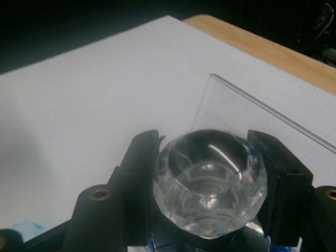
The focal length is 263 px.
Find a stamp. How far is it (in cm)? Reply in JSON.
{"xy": [210, 181], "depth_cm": 8.2}
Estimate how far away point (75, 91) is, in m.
0.37
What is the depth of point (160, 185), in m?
0.08
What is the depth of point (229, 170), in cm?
8.4
